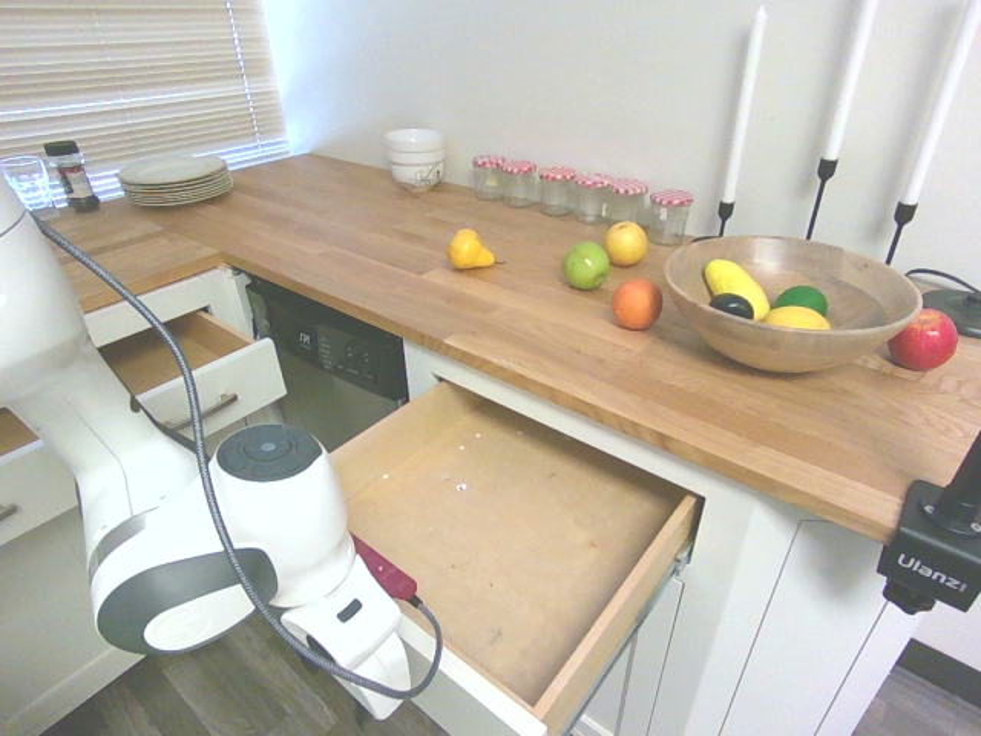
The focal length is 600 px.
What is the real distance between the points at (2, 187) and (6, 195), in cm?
0.3
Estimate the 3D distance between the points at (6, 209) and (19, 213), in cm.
0.8
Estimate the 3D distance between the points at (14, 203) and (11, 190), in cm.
0.7
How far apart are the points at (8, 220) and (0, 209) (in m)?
0.005
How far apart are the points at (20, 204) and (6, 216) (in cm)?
1.8
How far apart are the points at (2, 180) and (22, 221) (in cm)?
1.9
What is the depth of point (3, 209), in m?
0.26
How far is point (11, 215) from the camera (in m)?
0.27
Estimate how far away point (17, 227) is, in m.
0.27
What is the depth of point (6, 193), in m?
0.27
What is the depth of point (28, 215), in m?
0.28
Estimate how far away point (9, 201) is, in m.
0.27
